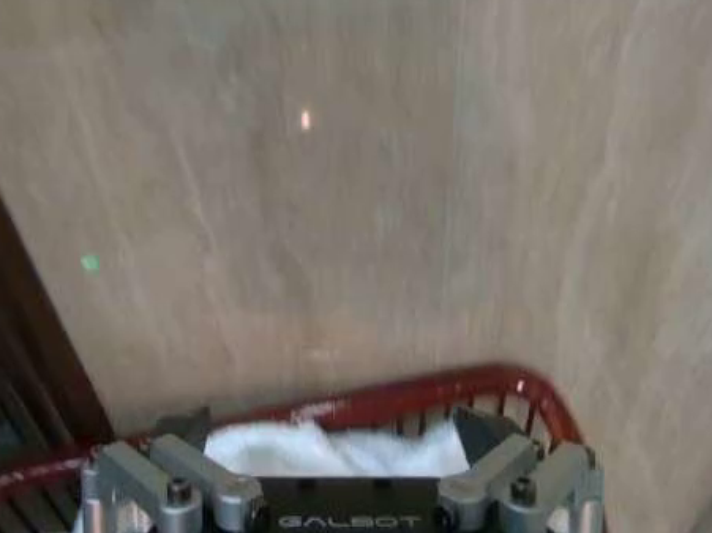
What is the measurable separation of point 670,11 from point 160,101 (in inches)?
9.93

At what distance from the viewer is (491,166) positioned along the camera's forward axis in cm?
29.7

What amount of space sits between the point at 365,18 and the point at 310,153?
0.207 feet

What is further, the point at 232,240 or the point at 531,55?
the point at 232,240

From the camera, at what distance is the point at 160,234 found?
0.983 ft

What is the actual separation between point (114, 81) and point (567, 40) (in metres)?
0.225

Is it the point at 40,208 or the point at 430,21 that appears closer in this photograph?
the point at 430,21

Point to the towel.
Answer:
(272, 450)

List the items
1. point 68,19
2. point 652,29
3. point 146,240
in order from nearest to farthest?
point 68,19 < point 652,29 < point 146,240

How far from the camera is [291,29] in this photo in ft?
0.797

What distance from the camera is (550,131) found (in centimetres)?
28.8

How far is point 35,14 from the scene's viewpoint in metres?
0.226

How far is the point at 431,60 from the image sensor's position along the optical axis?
0.851 ft

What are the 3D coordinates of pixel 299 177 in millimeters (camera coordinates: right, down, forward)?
(-33, -38, 288)

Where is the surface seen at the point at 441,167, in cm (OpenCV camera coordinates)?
(4.7, -4.2, 29.4)

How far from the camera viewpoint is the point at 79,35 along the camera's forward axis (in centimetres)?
23.3

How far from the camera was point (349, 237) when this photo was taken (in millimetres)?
315

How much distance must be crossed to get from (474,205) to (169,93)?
0.587ft
